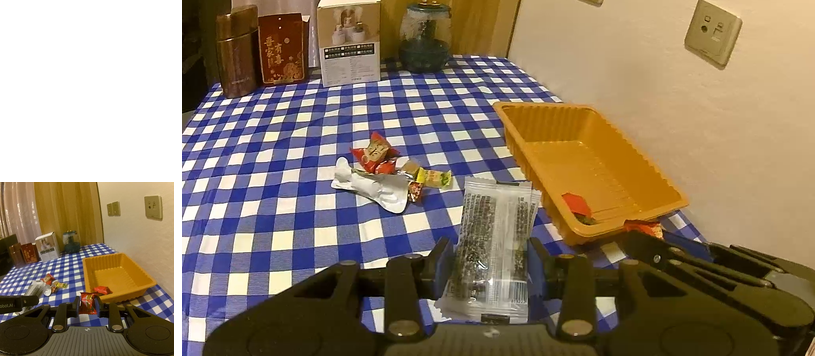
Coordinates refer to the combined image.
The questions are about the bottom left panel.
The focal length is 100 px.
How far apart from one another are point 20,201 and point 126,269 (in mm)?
1819

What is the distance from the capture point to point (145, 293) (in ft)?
0.987

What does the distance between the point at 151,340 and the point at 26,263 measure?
84.6 centimetres

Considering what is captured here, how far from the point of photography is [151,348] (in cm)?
3.2

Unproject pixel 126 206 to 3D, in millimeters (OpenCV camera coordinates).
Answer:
(195, -318, 405)

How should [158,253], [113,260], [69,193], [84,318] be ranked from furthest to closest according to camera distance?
[69,193], [113,260], [158,253], [84,318]

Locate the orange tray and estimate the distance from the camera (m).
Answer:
(150, 281), 0.266 m

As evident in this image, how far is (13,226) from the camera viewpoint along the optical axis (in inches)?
49.35

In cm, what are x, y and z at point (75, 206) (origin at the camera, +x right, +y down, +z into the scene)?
(-8.6, -49.1, 67.9)

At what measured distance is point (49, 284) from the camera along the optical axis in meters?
0.416

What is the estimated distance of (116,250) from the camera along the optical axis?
0.664 meters

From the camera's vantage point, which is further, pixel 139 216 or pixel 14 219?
pixel 14 219

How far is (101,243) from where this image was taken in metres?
0.845

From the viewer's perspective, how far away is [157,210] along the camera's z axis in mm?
231

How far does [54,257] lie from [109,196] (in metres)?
0.576

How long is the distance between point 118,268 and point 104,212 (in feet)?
1.584

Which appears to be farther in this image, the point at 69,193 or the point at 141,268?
the point at 69,193

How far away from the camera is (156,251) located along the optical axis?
308mm
